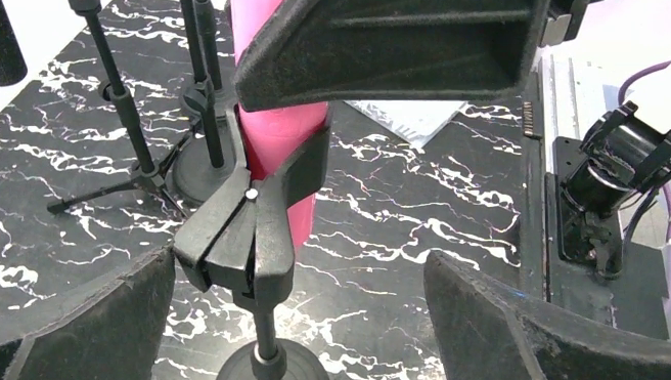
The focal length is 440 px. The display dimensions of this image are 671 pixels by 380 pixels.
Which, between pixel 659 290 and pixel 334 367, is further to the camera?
pixel 659 290

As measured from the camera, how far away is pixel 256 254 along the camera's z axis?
0.138m

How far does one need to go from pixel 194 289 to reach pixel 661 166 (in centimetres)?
48.9

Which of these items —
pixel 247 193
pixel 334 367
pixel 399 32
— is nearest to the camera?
pixel 399 32

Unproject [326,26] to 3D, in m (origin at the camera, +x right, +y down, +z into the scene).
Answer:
(-0.002, -0.042, 0.116)

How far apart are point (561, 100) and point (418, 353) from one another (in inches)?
18.50

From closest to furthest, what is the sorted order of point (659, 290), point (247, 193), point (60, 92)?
1. point (247, 193)
2. point (659, 290)
3. point (60, 92)

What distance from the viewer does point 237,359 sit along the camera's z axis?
1.337ft

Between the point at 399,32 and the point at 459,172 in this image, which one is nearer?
the point at 399,32

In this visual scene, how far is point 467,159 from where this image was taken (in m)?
0.605

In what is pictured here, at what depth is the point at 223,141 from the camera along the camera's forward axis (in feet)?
1.862

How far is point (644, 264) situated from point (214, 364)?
0.491m

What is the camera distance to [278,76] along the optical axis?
123 mm

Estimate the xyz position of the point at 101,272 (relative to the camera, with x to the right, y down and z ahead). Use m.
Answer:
(-0.251, 0.089, 0.453)

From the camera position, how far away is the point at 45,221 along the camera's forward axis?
0.483 metres

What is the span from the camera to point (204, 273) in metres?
0.141

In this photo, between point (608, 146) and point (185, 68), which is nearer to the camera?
point (608, 146)

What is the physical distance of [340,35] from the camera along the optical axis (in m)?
0.118

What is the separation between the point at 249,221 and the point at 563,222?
0.500m

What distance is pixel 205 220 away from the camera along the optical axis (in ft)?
0.472

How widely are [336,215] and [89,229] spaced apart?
0.285 m

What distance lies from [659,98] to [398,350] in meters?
0.345

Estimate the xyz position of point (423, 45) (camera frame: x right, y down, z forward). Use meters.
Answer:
(0.024, -0.040, 0.125)
